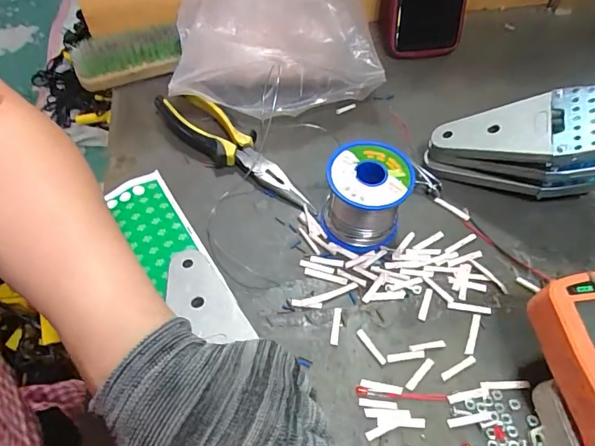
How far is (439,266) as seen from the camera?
362mm

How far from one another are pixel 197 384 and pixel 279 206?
0.688 ft

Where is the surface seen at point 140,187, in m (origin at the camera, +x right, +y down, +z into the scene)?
(-0.142, -0.031, 0.398)

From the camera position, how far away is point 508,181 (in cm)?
39.2

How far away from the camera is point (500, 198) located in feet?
1.345

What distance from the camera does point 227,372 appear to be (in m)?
0.214

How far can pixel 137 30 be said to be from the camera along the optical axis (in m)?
0.486

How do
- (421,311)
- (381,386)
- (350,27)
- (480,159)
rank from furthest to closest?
(350,27), (480,159), (421,311), (381,386)

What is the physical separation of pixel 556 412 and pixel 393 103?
1.074 feet

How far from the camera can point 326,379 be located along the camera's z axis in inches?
12.08

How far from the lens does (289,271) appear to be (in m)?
0.356

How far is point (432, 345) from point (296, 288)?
11.0 centimetres

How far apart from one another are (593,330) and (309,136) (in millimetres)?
281

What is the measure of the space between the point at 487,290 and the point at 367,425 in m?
0.145

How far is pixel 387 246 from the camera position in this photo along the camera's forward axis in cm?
37.0

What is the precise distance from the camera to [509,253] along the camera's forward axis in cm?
37.3

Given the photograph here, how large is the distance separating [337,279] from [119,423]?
0.195m

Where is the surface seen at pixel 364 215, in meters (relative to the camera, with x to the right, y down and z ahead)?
(0.050, -0.005, 0.334)

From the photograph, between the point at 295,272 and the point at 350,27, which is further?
the point at 350,27

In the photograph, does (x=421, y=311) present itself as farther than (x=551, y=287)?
Yes

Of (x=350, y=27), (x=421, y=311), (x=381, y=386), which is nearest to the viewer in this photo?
(x=381, y=386)

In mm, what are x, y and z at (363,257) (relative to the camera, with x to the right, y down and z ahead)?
(54, 29, 363)

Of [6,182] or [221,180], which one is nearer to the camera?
[6,182]
